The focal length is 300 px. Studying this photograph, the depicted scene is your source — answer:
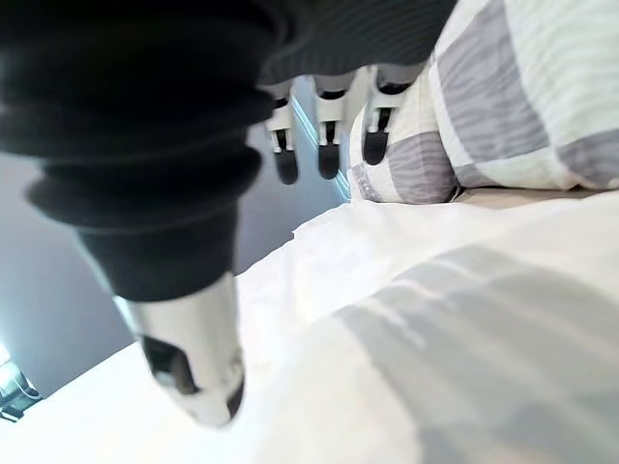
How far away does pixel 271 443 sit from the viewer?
0.582 ft

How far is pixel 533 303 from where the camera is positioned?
15.6 cm

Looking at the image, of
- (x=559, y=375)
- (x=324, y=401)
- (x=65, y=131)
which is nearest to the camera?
(x=65, y=131)

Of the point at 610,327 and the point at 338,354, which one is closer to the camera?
the point at 610,327

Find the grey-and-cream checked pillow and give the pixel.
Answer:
(522, 107)

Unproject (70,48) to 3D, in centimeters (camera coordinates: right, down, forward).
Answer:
(-3.0, -2.6, 4.0)

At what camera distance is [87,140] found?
0.148 feet

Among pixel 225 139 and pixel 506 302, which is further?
pixel 506 302

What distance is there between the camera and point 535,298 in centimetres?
15.8

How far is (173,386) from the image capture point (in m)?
0.079

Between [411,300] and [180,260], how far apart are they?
0.179 meters

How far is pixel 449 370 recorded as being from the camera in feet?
0.501

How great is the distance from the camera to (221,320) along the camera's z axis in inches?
2.98

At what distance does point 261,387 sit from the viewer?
22.0 centimetres

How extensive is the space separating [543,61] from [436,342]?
231 mm

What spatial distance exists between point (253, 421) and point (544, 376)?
160mm

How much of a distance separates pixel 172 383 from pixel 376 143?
16.2 cm

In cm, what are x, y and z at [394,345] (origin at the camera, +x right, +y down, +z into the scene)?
(5.9, 5.9, 18.3)
